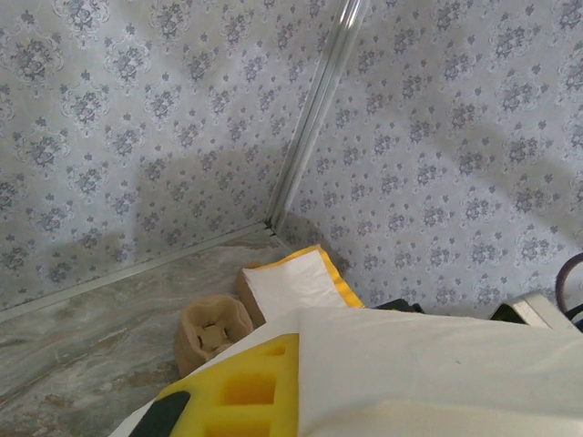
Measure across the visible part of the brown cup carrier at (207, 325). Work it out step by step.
Actual span: about 12.6 cm
Edges: (174, 348), (241, 303)
Apparent span = sqrt((241 - 174)^2 + (348 - 303)^2) = 81 px
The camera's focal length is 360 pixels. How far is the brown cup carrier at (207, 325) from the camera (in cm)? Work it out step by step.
Depth = focal length * actual span / apparent span = 360 * 12.6 / 81 = 56.0 cm
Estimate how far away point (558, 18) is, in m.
0.519
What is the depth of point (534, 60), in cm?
55.1
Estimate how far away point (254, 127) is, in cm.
77.3
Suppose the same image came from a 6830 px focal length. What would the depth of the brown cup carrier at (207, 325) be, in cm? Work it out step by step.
Depth = focal length * actual span / apparent span = 6830 * 12.6 / 81 = 1062.4 cm
